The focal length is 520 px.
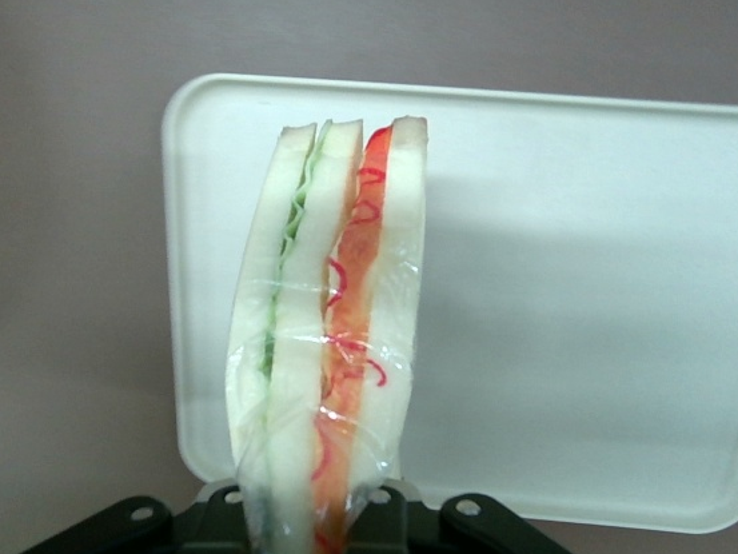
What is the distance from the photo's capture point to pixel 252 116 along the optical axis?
0.288 metres

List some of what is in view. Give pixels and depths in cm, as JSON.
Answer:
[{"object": "sandwich", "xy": [326, 378], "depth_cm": 12.4}, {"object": "tray", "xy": [591, 298], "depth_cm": 30.8}]

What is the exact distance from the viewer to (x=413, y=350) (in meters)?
0.132

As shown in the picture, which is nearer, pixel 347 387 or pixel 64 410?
pixel 347 387

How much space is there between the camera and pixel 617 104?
278mm

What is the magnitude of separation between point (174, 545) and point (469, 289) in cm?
23.6

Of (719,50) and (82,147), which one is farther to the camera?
(82,147)

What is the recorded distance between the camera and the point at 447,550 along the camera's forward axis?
105 millimetres

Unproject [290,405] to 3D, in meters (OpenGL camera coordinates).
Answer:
(-0.019, -0.030, -0.121)

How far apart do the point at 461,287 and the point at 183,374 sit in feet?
0.612

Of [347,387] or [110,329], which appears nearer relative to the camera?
[347,387]

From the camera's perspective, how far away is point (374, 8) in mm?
272

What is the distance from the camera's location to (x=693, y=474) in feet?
1.109

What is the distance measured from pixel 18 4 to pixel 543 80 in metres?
0.287

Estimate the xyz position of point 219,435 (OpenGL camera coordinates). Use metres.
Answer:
(-0.102, -0.109, -0.348)

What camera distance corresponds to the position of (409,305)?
13.5 cm

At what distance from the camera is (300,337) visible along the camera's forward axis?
12.9cm

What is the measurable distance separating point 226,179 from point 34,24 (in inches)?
5.20
